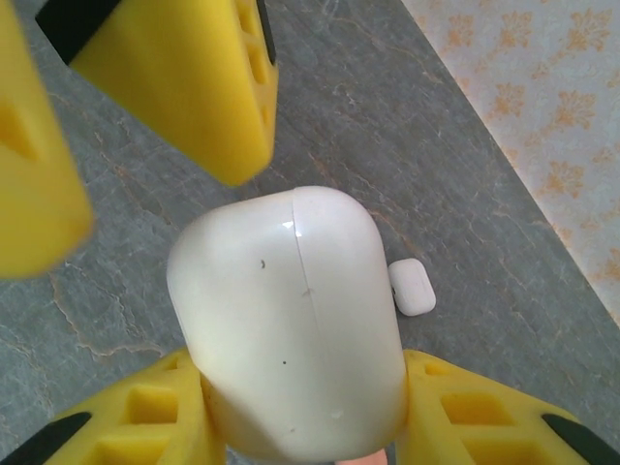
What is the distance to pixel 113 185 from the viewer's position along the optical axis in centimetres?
35.0

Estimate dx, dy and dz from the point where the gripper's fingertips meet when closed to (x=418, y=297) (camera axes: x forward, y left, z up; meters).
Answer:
(0.297, -0.108, -0.036)

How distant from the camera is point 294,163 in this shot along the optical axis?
43.1 cm

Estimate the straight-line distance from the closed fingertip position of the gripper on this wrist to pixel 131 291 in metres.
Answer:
0.27

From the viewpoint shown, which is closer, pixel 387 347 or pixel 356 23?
pixel 387 347

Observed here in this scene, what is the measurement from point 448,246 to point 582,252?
0.24m

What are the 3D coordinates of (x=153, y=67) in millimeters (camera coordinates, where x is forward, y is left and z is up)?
(89, 38, 38)

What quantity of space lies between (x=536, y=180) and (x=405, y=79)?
0.817ft

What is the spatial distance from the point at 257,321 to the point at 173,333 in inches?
10.91

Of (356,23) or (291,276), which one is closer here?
(291,276)

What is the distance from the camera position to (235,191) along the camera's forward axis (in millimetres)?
392

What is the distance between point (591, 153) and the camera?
501mm

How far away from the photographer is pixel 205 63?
0.09m

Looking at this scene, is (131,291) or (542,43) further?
(542,43)

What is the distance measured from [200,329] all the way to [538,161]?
616mm

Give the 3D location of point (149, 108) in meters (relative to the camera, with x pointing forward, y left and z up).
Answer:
(0.095, 0.042, 0.030)

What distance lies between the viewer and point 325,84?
1.644 feet

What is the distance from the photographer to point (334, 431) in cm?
7.5

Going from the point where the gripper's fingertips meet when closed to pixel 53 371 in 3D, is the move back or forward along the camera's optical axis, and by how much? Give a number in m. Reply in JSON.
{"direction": "forward", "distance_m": 0.185}

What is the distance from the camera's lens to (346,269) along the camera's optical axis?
69mm

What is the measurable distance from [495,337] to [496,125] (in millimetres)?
342

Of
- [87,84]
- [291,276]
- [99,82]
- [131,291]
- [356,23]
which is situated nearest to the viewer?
[291,276]

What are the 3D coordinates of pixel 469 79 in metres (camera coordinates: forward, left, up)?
(0.614, -0.254, 0.244)

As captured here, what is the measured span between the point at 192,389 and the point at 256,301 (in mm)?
22

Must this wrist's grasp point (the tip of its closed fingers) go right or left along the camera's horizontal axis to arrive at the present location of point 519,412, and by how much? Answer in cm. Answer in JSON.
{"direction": "right", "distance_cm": 3.4}

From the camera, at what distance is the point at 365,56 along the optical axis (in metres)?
0.56

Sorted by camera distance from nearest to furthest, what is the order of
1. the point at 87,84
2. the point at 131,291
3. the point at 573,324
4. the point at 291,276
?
1. the point at 291,276
2. the point at 131,291
3. the point at 87,84
4. the point at 573,324
